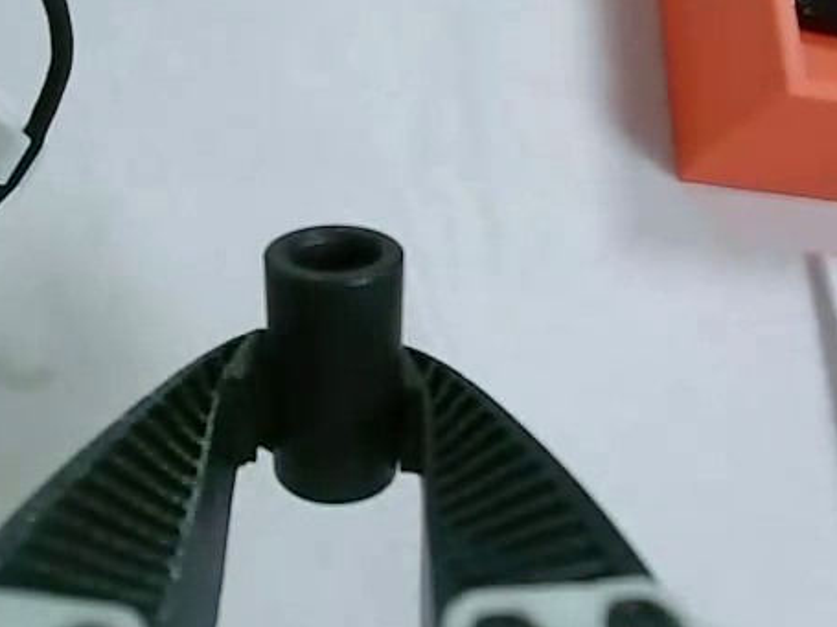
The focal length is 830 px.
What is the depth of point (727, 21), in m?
0.235
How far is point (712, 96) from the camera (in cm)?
23.7
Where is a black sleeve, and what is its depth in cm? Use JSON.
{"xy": [335, 322], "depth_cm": 11.9}
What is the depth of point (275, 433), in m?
0.132
